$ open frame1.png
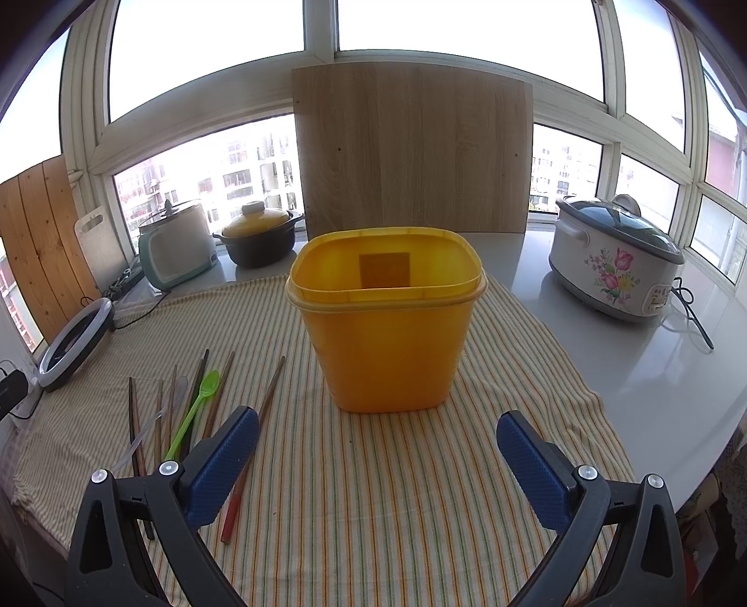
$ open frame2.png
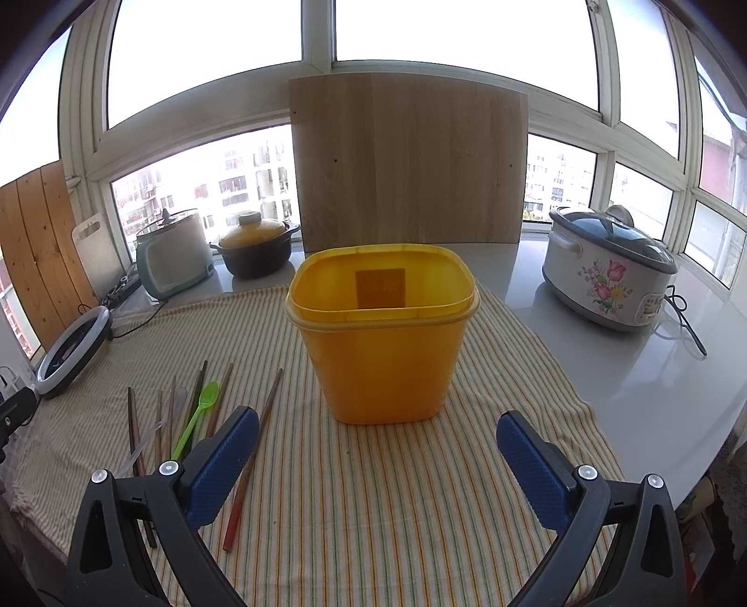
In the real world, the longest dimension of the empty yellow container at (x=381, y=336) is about 0.172 metres.
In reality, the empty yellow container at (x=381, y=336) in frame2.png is 0.116 metres wide.
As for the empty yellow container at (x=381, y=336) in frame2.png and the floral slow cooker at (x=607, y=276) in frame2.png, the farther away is the floral slow cooker.
